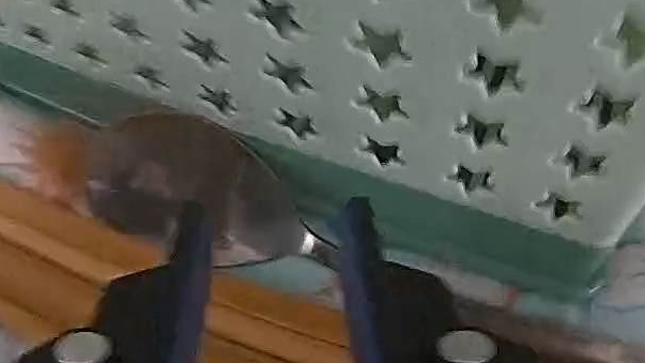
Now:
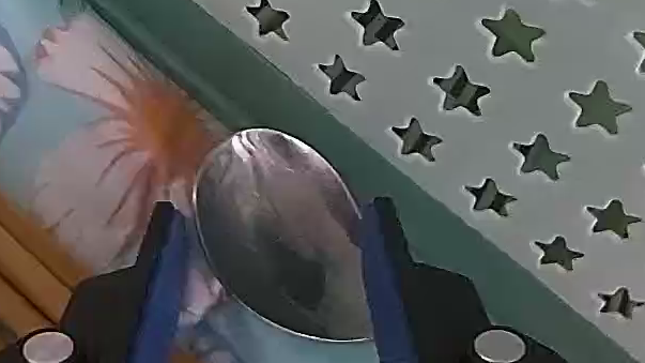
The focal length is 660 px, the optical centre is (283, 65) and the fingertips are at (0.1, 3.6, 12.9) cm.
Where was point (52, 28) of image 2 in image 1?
out of view
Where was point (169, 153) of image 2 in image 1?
[66, 183]
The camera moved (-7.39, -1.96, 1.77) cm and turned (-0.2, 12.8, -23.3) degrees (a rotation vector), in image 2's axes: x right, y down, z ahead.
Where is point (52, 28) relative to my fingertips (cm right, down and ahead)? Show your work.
Same point in image 1: out of view, so can't triangulate
Depth by eye ≈ 13.2 cm
Right of the camera ≈ -4.8 cm
Down from the camera ≈ -0.8 cm
From the fingertips = (right, down, depth) - fingertips = (-4.8, -0.8, 13.2) - (0.1, 3.6, 12.9) = (-4.9, -4.4, 0.3) cm
Between the fingers? no
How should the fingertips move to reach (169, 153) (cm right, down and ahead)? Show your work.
Same point in image 1: (66, 183)
Lens distortion: small
Without the rotation = (66, 183) rotated by (0.2, -12.8, 23.3) degrees = (-143, 56)
Shift in x = -143 - 169 = -312 px
Pixels from centre = -143 - 283 = -426 px
Depth = (focal length × move right - pixels from centre × move ahead) / shift = (660 × (-7.39) - (-426) × 1.77) / (-312) = (-4877.4 - (-754.02)) / (-312) = -4123.38 / (-312) = 13.2 cm
Right of the camera = (x - centre x) × depth / focal length = (169 - 283) × 13.2 / 660 = -2.3 cm
Down from the camera = (y - centre y) × depth / focal length = (153 - 65) × 13.2 / 660 = 1.8 cm
From the fingertips = (right, down, depth) - fingertips = (-2.3, 1.8, 13.2) - (0.1, 3.6, 12.9) = (-2.4, -1.8, 0.3) cm
Between the fingers? maybe
